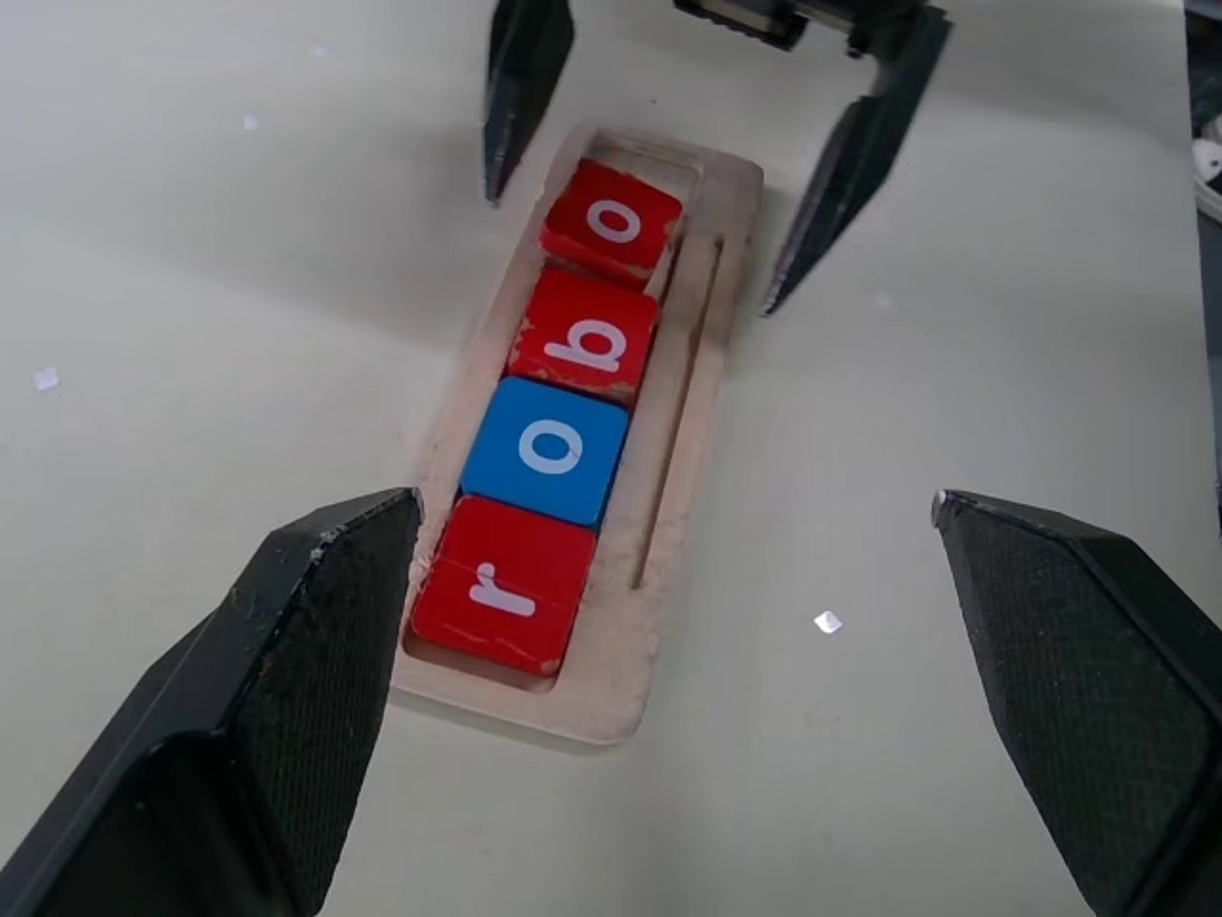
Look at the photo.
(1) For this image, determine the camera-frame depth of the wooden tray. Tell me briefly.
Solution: About 6.8 inches.
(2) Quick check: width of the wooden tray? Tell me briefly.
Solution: The wooden tray: about 2.4 inches.
